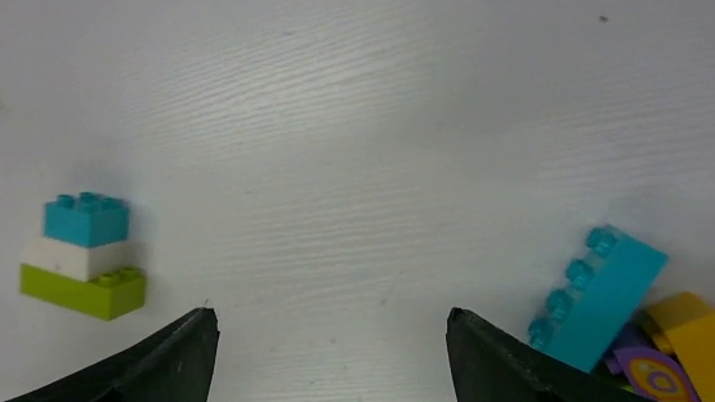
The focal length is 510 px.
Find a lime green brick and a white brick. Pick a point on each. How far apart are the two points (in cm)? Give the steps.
Lime green brick: at (106, 296), depth ≈ 27.2 cm
White brick: at (71, 260), depth ≈ 27.5 cm
Difference across the image ≈ 2.8 cm
Depth difference = 27.5 - 27.2 = 0.3 cm
Distance = √(difference across the image² + depth difference²) = √(2.8² + 0.3²) = 2.8 cm
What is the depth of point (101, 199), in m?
0.288
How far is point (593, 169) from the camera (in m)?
0.216
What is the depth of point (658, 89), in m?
0.204
